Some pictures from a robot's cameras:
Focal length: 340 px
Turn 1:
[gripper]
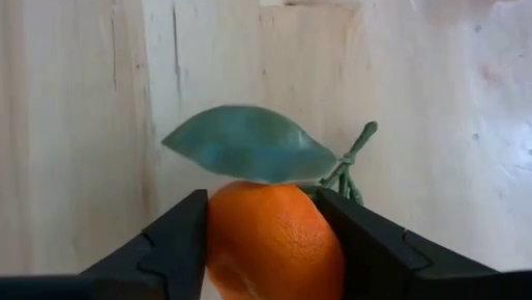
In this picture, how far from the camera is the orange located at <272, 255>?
8.0 cm
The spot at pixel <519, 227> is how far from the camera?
14.6 cm
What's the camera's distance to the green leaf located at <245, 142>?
10.0 cm
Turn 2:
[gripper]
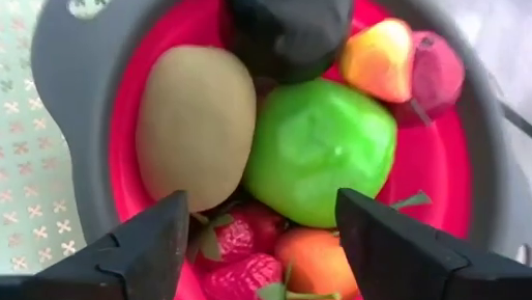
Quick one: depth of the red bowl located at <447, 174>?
19.5 cm
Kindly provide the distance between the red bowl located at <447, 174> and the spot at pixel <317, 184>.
9.1 cm
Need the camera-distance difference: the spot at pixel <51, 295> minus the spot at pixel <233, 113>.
-9.3 cm
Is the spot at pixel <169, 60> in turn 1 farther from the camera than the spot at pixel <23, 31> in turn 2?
No
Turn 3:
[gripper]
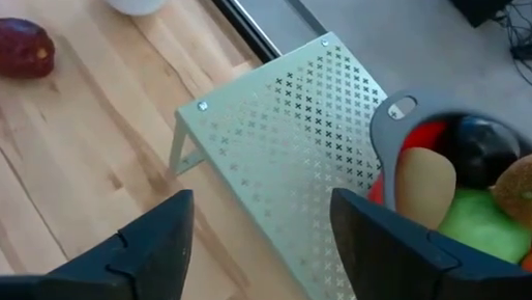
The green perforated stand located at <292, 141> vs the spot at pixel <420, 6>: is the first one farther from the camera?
No
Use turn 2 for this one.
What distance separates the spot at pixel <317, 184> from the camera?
14.9 cm
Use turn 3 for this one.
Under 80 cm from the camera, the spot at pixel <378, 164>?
Yes
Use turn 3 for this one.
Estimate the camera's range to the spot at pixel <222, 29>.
52.0 cm
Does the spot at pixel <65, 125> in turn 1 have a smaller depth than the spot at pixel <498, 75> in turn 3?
Yes
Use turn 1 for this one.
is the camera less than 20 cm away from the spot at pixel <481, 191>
Yes
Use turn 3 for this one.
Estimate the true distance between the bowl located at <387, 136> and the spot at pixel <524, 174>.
8.8 cm
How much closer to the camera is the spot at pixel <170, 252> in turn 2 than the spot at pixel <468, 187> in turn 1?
5.9 cm
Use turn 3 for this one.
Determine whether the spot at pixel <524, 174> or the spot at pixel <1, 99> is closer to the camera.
The spot at pixel <524, 174>
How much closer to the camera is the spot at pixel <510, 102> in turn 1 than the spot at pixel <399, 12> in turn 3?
207.9 cm
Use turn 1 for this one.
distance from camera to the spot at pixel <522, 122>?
15.2 cm
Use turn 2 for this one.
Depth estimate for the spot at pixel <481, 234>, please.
17.4 cm
